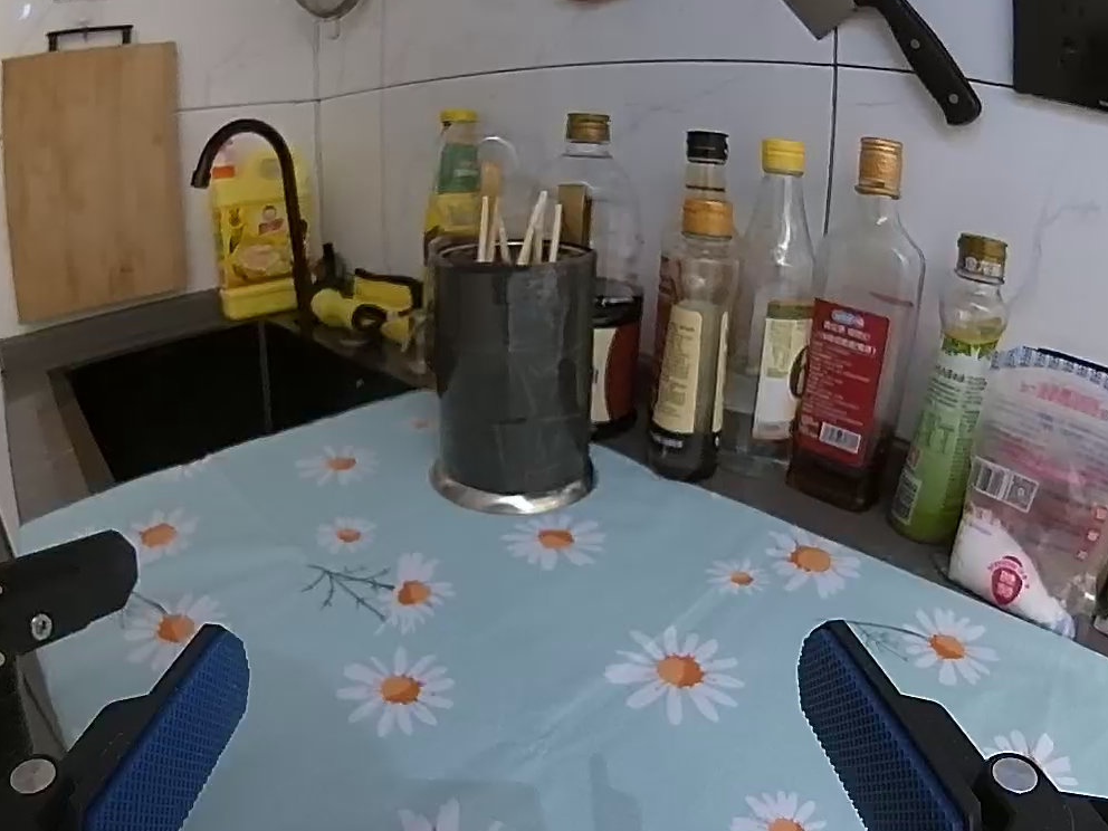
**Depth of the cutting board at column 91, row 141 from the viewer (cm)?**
72

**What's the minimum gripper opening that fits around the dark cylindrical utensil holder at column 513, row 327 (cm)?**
10

